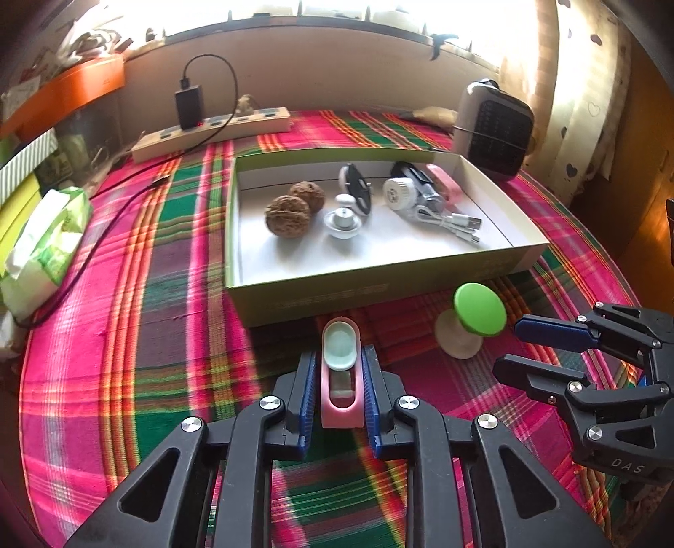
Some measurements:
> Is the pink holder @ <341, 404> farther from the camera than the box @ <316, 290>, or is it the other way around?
The box sits farther back.
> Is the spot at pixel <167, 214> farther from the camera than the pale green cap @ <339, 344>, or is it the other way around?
The spot at pixel <167, 214> sits farther back.
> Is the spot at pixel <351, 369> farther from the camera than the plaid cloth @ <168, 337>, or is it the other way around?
The plaid cloth @ <168, 337> sits farther back.
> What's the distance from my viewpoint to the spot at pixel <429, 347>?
Roughly 13.7cm.
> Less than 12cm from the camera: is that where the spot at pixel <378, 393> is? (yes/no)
yes
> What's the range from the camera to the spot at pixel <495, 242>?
That's 20.3cm.
